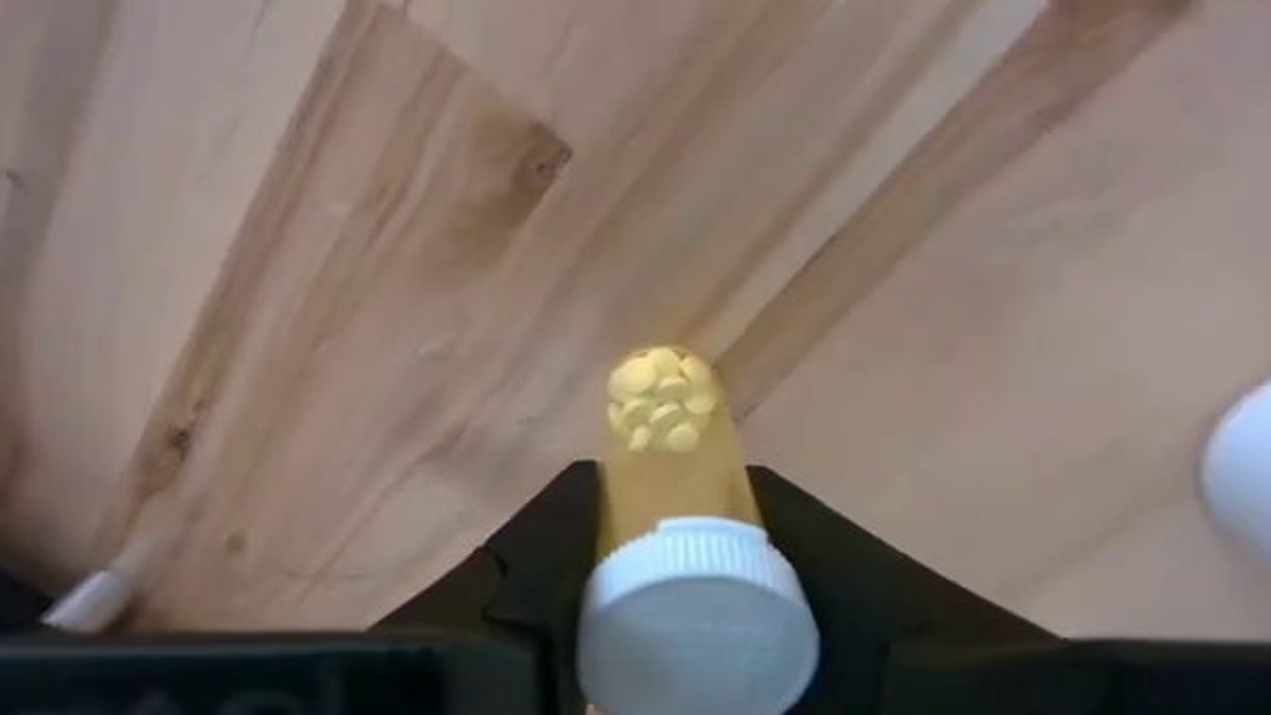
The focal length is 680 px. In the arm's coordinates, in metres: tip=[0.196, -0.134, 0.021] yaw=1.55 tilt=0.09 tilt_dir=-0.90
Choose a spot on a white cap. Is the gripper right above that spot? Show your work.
White cap: pixel (697, 627)
Spot straight below the gripper: (678, 501)
Gap right in the picture ≈ 0.002 m
Gap up in the picture ≈ 0.009 m (measured in the arm's xy plane; from this camera angle, the point appears below the landing spot)
Picture right, in the arm's axes = (cos(yaw), sin(yaw)) = (cos(1.55), sin(1.55)) = (0.021, 1.000)
Picture up, in the arm's axes = (-sin(yaw), cos(yaw)) = (-1.000, 0.021)
Move = gap right × picture right + gap up × picture up = 0.002 × (0.021, 1.000) + 0.009 × (-1.000, 0.021) = (-0.009, 0.002) m
New position = tip + move = (0.196, -0.134) + (-0.009, 0.002) = (0.187, -0.132) m
Length of the move = √((-0.009)² + 0.002²) = 0.009 m
Lined up (within 0.02 m)? 0.009 < 0.02, so yes
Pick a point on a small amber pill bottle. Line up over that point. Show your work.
Small amber pill bottle: pixel (672, 453)
Spot straight below the gripper: (678, 501)
Gap right in the picture ≈ -0.001 m
Gap up in the picture ≈ 0.012 m
Picture right, in the arm's axes = (cos(yaw), sin(yaw)) = (cos(1.55), sin(1.55)) = (0.021, 1.000)
Picture up, in the arm's axes = (-sin(yaw), cos(yaw)) = (-1.000, 0.021)
Move = gap right × picture right + gap up × picture up = -0.001 × (0.021, 1.000) + 0.012 × (-1.000, 0.021) = (-0.012, -0.001) m
New position = tip + move = (0.196, -0.134) + (-0.012, -0.001) = (0.184, -0.135) m
Length of the move = √((-0.012)² + (-0.001)²) = 0.012 m
Lined up before moving (within 0.02 m)? 0.012 < 0.02, so yes
